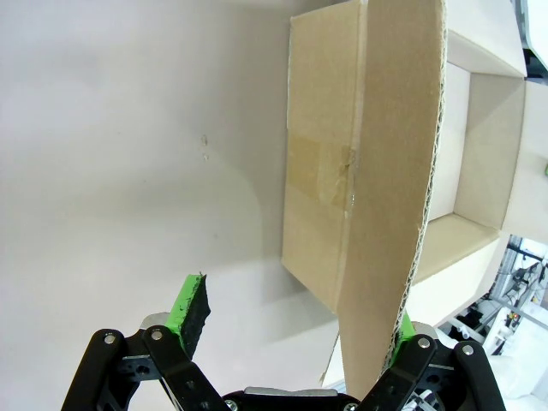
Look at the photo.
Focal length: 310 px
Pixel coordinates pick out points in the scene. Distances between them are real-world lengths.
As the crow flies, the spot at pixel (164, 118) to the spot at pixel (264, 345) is 11.8 inches.
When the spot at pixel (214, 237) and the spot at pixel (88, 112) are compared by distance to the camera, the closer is the spot at pixel (88, 112).
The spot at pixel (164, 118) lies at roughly 9.4 inches from the camera.
